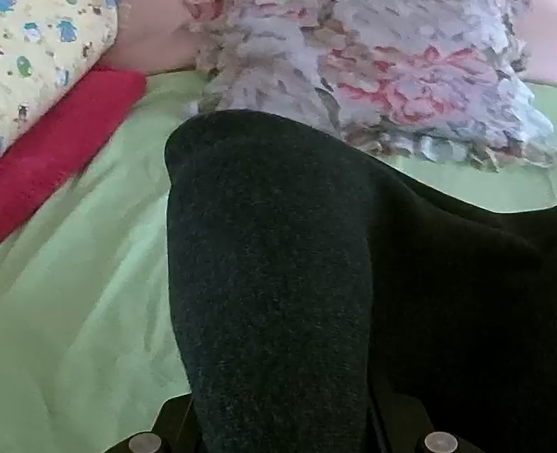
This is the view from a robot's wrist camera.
what depth is pixel (101, 326) at
[millimetres]
Answer:
313
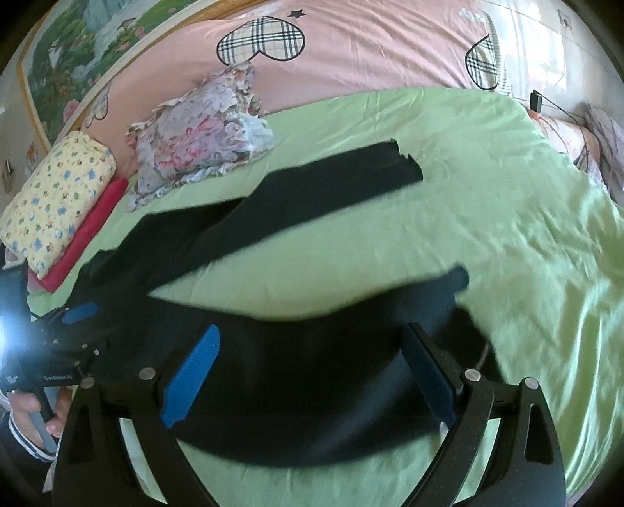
what depth is pixel (246, 81) at
[millimetres]
Answer:
440
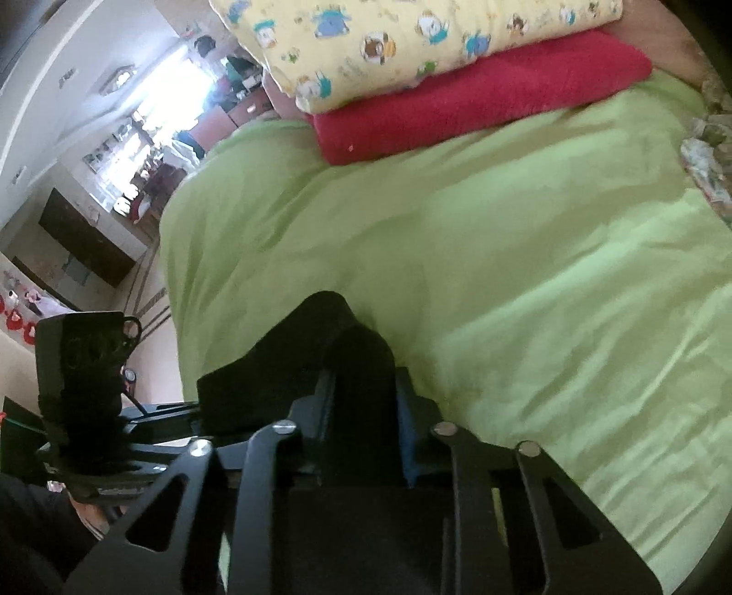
what depth is pixel (441, 342) at
[millimetres]
Answer:
145
